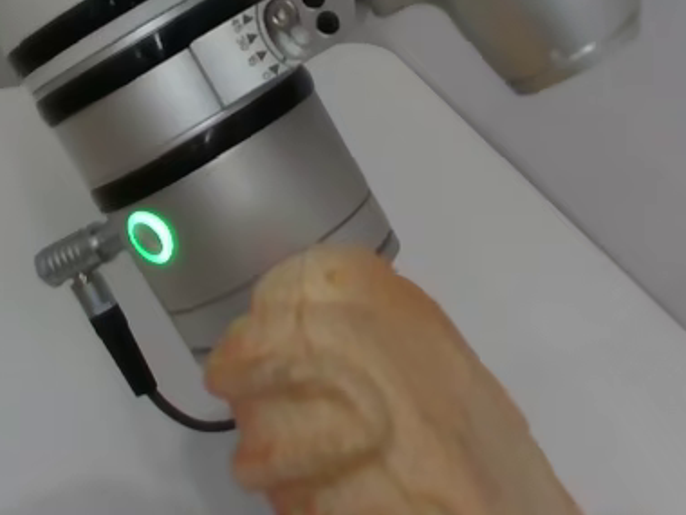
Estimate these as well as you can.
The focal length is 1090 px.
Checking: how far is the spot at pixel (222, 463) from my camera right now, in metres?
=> 0.457 metres
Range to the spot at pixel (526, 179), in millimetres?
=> 645 millimetres
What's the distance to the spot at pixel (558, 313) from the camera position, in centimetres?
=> 55.5 centimetres
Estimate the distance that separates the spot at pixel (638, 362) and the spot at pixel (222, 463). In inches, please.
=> 8.3 inches
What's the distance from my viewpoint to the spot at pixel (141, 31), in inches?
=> 10.1 inches
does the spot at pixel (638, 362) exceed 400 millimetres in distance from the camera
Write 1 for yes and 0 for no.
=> 1
